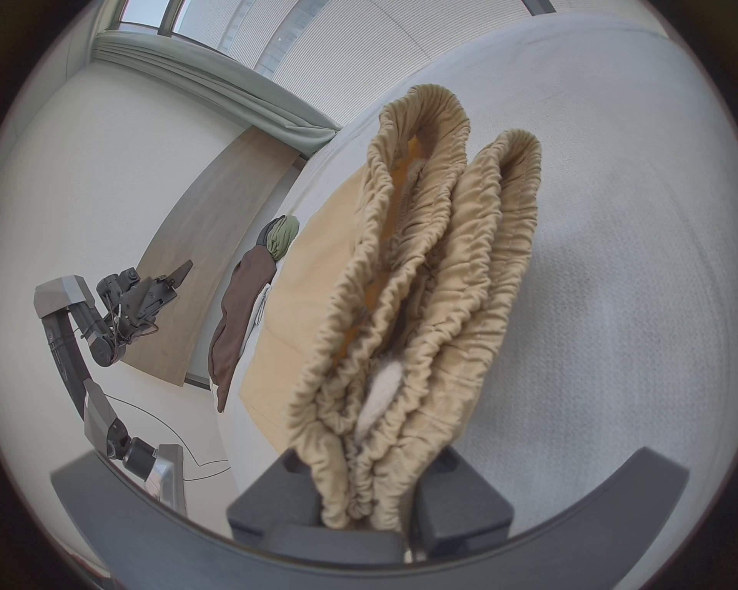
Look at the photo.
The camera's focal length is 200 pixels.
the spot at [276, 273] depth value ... 16 inches.
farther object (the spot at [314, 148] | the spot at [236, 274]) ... The spot at [314, 148].
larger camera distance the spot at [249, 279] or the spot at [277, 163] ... The spot at [277, 163].
